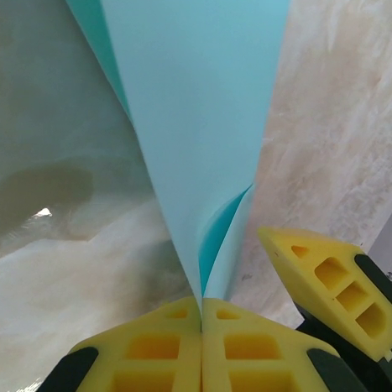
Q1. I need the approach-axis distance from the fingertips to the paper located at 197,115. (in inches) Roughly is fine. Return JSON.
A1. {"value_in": 2}

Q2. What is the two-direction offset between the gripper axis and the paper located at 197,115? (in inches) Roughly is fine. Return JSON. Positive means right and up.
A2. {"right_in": 0, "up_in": 2}

